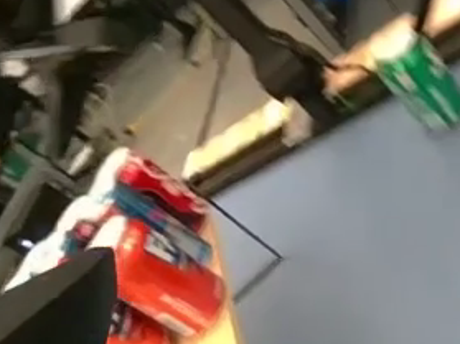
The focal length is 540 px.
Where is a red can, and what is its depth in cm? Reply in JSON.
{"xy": [170, 288], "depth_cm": 48.0}
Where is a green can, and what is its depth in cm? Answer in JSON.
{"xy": [416, 76], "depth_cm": 65.7}
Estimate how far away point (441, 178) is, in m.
0.651
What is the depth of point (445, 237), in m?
0.590
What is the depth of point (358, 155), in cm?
79.2
